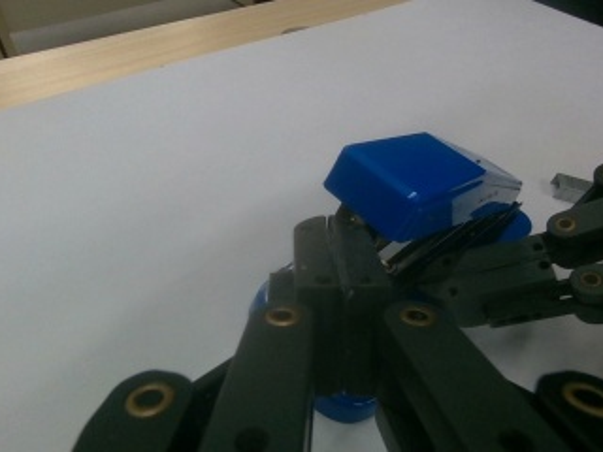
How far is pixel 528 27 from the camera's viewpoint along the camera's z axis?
0.380 m

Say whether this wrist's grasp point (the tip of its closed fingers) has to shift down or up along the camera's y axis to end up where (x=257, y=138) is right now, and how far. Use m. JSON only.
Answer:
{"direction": "up", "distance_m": 0.056}

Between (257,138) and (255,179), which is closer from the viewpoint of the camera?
(255,179)

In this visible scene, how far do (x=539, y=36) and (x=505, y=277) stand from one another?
13.45 inches

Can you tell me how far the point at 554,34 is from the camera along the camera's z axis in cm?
37.7

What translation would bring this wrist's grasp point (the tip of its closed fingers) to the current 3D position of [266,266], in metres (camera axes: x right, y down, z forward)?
(-0.020, 0.009, 0.055)

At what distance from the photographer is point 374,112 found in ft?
0.840

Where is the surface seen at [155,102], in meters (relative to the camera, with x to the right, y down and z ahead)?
(-0.085, -0.072, 0.235)

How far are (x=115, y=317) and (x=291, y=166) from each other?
11.1 cm

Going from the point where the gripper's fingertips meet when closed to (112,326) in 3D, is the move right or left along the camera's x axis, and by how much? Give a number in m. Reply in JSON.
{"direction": "left", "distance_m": 0.073}

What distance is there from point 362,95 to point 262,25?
160 millimetres

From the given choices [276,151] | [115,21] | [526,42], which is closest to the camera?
[276,151]

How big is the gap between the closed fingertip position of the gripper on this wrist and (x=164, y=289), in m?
0.074

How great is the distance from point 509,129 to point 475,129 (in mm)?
24

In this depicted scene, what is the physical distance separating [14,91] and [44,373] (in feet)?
0.721

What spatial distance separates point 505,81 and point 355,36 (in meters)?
0.118

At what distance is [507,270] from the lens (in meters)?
0.122

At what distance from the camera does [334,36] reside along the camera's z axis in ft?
1.054

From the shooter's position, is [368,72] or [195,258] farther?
[368,72]

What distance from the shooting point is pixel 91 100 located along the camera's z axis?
0.752ft

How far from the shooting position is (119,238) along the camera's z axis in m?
0.169

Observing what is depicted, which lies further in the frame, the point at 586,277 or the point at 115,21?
the point at 115,21

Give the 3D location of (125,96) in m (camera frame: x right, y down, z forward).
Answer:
(-0.103, -0.076, 0.235)

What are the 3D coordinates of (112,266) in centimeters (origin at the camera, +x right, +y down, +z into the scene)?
(-7.5, 1.6, 15.9)

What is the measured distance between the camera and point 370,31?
0.336 m

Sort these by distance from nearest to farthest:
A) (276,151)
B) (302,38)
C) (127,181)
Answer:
(127,181)
(276,151)
(302,38)

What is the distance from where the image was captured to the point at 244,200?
0.632ft
